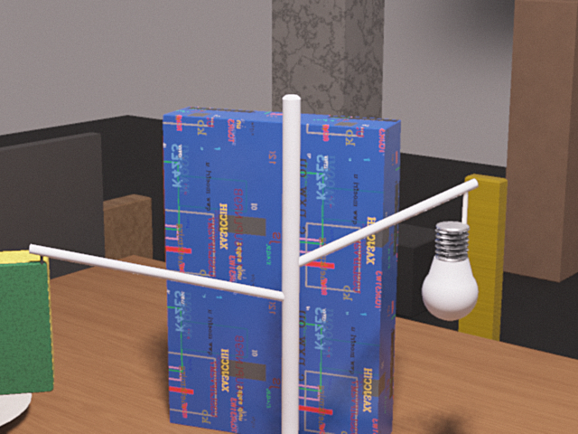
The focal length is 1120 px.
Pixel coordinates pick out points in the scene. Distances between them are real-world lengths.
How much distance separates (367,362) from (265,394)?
0.102 m

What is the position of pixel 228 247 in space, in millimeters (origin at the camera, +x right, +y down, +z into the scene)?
(-52, 26, 968)

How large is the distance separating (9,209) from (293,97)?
779 millimetres

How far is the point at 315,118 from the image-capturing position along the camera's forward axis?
94.4 cm

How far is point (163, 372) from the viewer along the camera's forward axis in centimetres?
115.0

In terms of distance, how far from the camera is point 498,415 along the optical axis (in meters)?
1.046

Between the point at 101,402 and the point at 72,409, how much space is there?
0.029 m

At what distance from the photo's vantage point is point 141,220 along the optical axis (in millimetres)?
2867

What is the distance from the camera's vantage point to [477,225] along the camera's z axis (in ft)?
6.867

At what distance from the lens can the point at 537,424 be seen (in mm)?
1026

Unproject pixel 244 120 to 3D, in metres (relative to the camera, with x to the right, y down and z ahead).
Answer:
(-0.037, -0.081, 0.937)

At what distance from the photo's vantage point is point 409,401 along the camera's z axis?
1.078m

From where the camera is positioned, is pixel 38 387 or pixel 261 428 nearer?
pixel 38 387

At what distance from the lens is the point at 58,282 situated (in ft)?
4.765

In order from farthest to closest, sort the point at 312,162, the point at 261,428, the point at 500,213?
1. the point at 500,213
2. the point at 261,428
3. the point at 312,162

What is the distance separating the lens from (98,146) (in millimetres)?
1593

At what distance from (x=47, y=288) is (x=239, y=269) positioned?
211 mm

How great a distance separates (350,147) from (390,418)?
257 mm

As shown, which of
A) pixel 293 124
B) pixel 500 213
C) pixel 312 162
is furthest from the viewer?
pixel 500 213

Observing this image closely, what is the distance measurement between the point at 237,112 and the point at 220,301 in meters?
0.166

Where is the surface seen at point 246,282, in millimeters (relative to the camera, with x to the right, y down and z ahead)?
(-37, 57, 970)

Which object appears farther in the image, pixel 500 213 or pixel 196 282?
pixel 500 213
